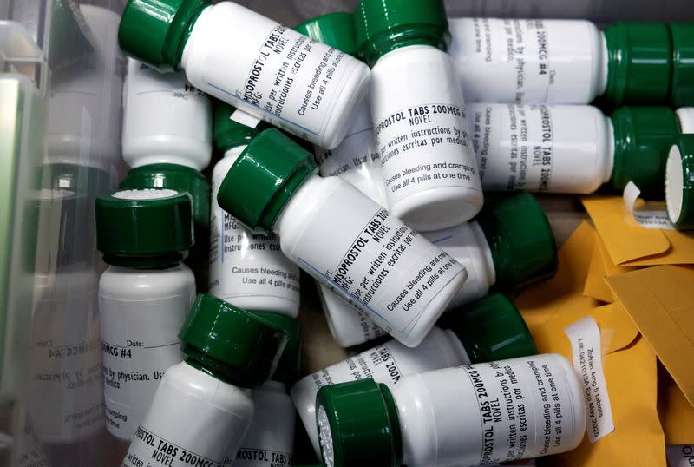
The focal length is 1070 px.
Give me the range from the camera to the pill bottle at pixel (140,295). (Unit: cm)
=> 30.7 cm.
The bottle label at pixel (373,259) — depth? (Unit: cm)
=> 30.4 cm.
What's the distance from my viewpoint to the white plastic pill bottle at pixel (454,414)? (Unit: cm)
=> 30.0 cm.
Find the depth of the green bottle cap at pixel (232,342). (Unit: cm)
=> 29.5 cm.
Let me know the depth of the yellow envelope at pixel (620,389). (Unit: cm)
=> 32.1 cm.
